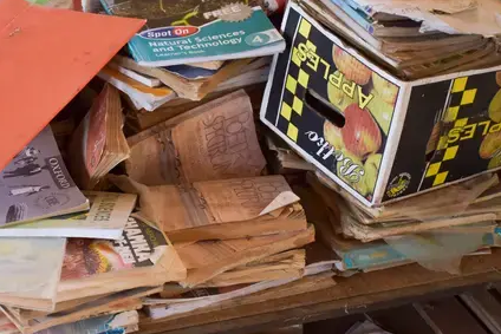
- Distance of the green textbook cover from the lens (metres)? Digits only.
= 1.82
- How far does the camera sit from the yellowed paper located at (199, 145) (metres)? Digits only.
= 1.86
- Please report the distance between the lens and the spot at pixel (321, 38). [metres] Digits only.
= 1.70
